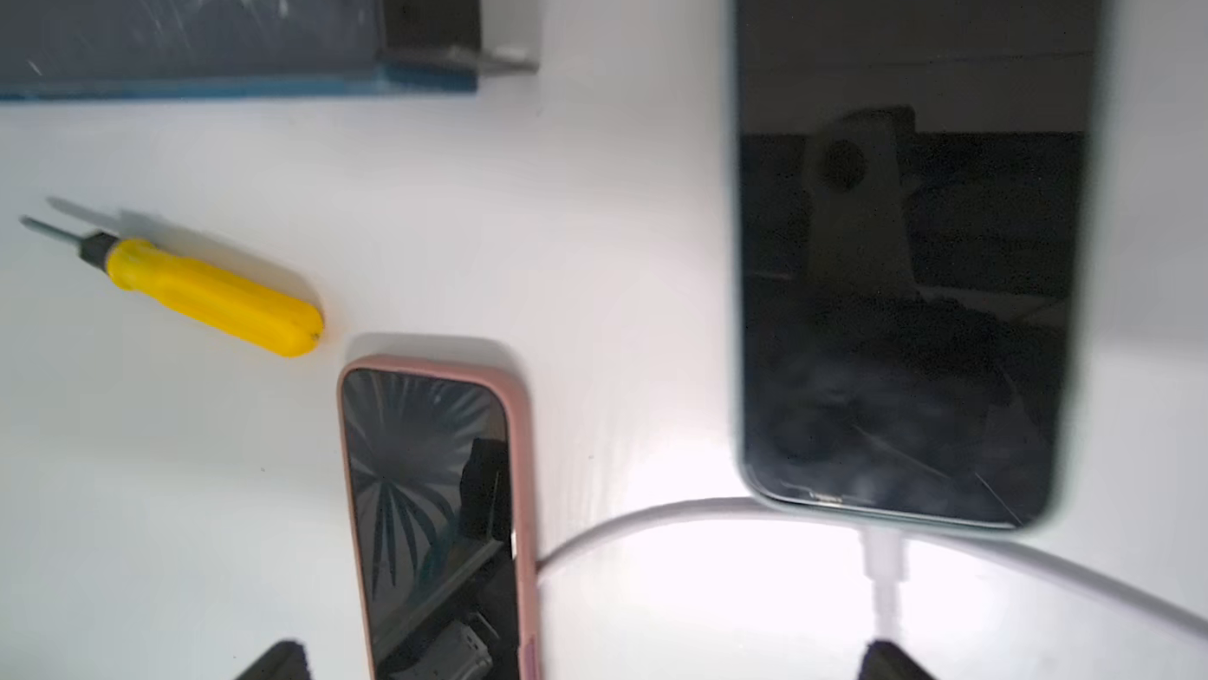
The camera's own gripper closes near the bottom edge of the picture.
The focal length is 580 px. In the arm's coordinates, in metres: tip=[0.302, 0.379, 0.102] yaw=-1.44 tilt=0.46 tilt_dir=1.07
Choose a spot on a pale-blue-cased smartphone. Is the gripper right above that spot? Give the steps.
Pale-blue-cased smartphone: pixel (906, 185)
Going straight down, the gripper lands at: (692, 463)
Offset right in the picture ≈ 0.047 m
Offset up in the picture ≈ 0.074 m
Picture right, in the arm's axes = (cos(yaw), sin(yaw)) = (cos(-1.44), sin(-1.44)) = (0.130, -0.991)
Picture up, in the arm's axes = (-sin(yaw), cos(yaw)) = (0.991, 0.130)
Move = offset right × picture right + offset up × picture up = 0.047 × (0.130, -0.991) + 0.074 × (0.991, 0.130) = (0.079, -0.037) m
Goal = tip + move = (0.302, 0.379) + (0.079, -0.037) = (0.381, 0.342) m
Distance to move = √(0.079² + (-0.037)²) = 0.087 m
Lined up (within 0.02 m)? 0.087 ≥ 0.02, so no
